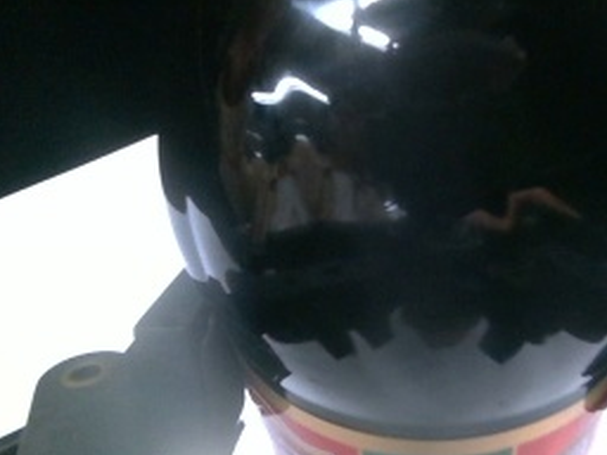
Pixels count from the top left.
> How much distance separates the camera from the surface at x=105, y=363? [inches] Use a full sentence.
The surface at x=105, y=363 has a depth from the camera of 2.8 in.
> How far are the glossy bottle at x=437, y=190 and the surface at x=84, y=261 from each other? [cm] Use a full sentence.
The direct distance between the glossy bottle at x=437, y=190 and the surface at x=84, y=261 works out to 32.4 cm.
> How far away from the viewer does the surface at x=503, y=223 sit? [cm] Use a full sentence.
The surface at x=503, y=223 lies at roughly 5.0 cm from the camera.
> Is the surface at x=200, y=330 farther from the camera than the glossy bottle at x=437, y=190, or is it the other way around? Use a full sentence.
Of the surface at x=200, y=330 and the glossy bottle at x=437, y=190, the one with the larger depth is the surface at x=200, y=330.
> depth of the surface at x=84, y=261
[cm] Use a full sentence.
The surface at x=84, y=261 has a depth from the camera of 33.7 cm.
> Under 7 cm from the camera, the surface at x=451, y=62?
yes
